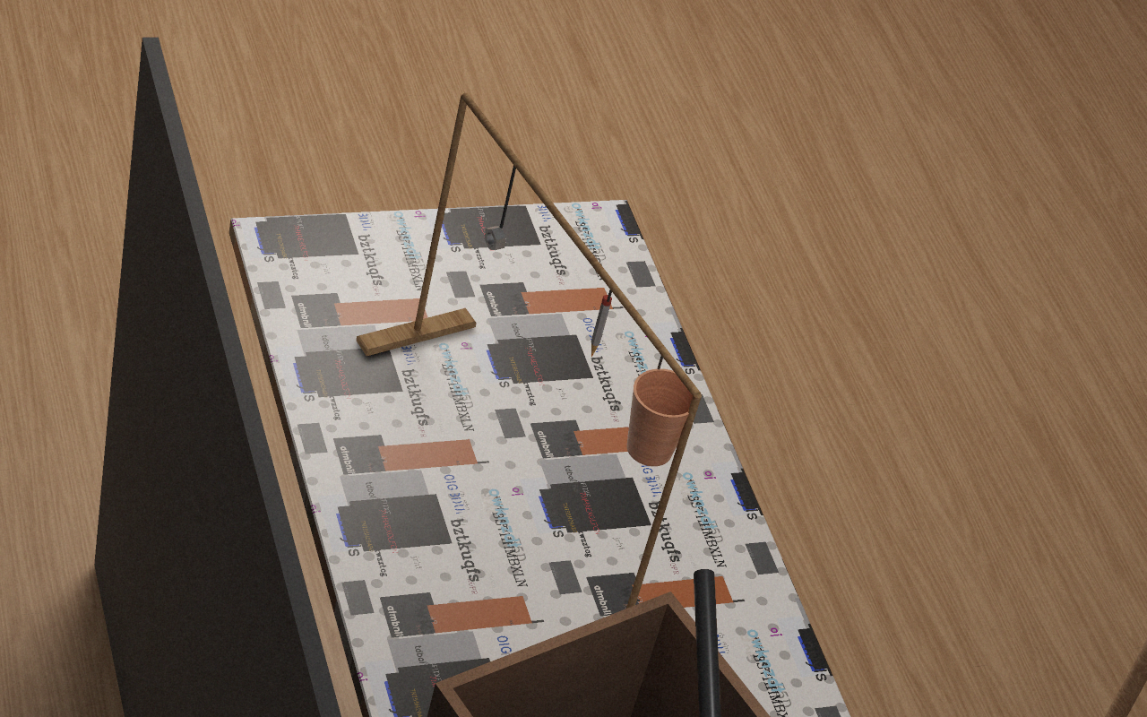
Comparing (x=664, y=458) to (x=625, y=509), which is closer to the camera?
(x=664, y=458)

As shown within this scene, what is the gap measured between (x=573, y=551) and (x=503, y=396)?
0.264 metres

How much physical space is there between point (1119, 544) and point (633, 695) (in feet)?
5.425

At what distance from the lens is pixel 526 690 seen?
2709 millimetres

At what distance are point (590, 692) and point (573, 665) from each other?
0.078 m

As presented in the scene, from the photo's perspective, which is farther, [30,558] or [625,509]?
[30,558]

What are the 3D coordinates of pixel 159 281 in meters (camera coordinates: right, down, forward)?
(-0.508, -0.094, 3.145)

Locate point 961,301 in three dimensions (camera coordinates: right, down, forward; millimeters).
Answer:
(705, -103, 4648)

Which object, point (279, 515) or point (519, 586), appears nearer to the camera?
point (279, 515)

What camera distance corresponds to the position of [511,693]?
269.4cm

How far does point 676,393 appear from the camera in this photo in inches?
110.46

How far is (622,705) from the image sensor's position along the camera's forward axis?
2.860m

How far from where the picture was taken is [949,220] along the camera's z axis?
4810 millimetres

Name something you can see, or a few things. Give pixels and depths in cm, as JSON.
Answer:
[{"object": "nut", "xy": [495, 237], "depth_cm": 302.0}, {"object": "cup", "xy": [657, 416], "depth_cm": 274.5}]

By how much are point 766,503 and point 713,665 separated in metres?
1.604

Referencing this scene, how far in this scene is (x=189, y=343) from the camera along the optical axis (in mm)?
2985

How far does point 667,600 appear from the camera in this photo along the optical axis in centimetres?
275.8

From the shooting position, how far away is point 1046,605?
163.11 inches
